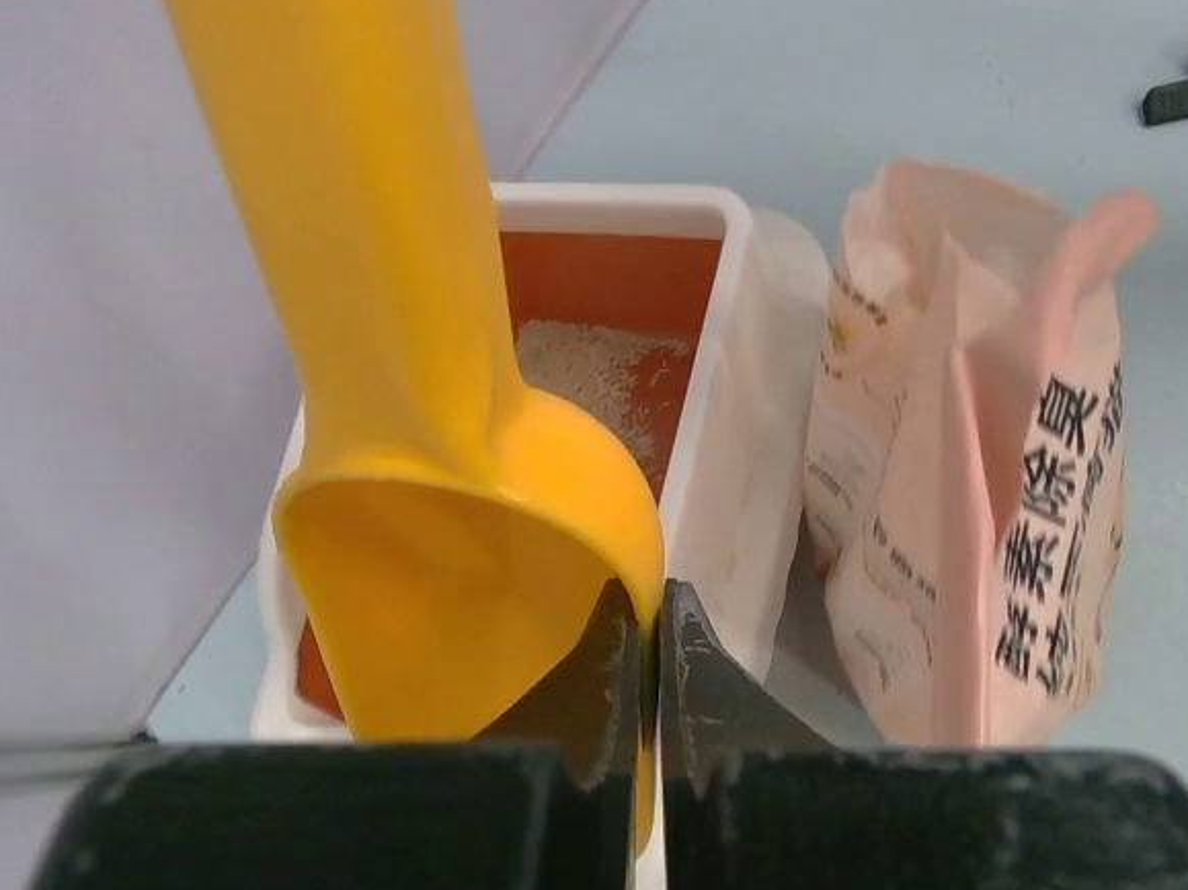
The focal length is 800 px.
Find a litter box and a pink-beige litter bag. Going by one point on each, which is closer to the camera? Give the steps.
Litter box: at (692, 271), depth ≈ 44.8 cm
Pink-beige litter bag: at (967, 446), depth ≈ 19.1 cm
Compare the depths: 19.1 < 44.8
Closer: pink-beige litter bag
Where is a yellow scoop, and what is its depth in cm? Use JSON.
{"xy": [456, 513], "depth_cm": 14.5}
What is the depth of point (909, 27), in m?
0.553
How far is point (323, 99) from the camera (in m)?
0.084
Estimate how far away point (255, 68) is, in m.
0.082
